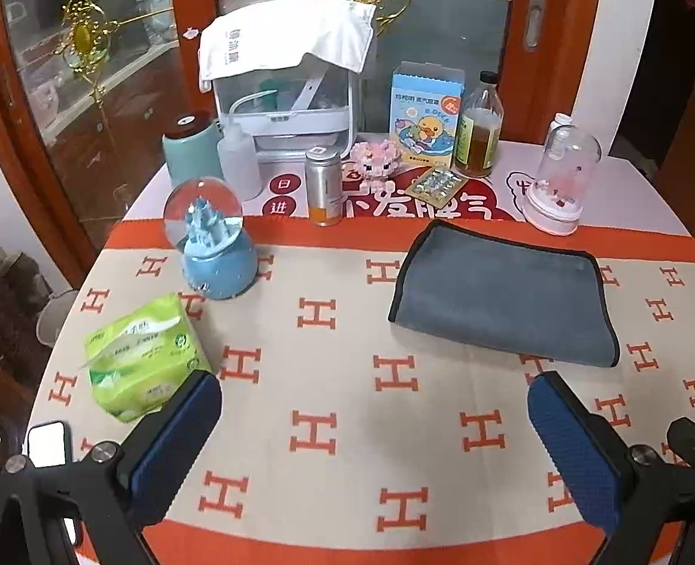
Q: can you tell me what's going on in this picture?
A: two dark gripper fingers reach over a table with an orange and cream cloth, which holds a snow globe, a green tissue pack, a folded grey cloth and a row of bottles and trinkets at the back.
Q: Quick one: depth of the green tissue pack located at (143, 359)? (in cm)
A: 33.4
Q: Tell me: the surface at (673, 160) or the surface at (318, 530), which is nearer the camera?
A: surface at (318, 530)
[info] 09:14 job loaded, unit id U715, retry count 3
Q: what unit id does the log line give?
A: U715
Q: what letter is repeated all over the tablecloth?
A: the letter h
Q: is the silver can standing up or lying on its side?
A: standing upright
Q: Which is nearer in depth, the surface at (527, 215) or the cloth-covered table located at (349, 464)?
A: cloth-covered table located at (349, 464)
